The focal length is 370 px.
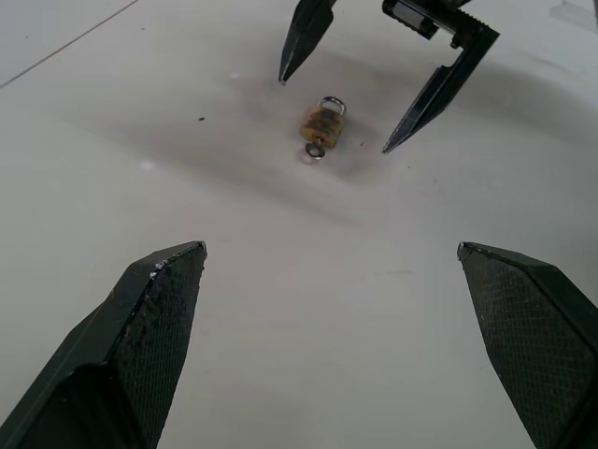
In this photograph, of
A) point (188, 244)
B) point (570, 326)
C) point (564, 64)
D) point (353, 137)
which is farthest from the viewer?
point (564, 64)

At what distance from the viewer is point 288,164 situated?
227 millimetres

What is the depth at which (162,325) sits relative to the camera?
72mm

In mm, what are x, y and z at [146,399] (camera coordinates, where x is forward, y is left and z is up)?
(65, 27, -31)

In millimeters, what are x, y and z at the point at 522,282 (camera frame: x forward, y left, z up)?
(74, -46, -12)

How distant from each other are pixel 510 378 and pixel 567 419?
0.051 feet

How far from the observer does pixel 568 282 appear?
70mm

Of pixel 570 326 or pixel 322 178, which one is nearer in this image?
pixel 570 326

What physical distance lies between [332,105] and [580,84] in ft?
0.832

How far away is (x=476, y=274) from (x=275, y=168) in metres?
0.150

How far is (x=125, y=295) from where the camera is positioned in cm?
6.7

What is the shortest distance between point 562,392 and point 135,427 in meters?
0.074

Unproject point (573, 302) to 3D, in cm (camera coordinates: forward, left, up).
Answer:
(6.6, -5.0, -1.4)

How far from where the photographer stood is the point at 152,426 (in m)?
0.068

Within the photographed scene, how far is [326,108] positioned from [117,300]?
0.681 ft

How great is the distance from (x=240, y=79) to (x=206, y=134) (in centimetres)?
5.8

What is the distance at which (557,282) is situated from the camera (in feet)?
0.232

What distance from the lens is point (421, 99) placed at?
0.643 ft

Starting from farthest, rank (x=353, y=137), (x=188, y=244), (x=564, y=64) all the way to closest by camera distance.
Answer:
(x=564, y=64) > (x=353, y=137) > (x=188, y=244)

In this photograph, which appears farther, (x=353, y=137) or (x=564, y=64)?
(x=564, y=64)

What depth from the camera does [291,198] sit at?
0.213 metres

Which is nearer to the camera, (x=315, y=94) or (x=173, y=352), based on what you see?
(x=173, y=352)

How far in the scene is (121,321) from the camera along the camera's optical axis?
0.062m
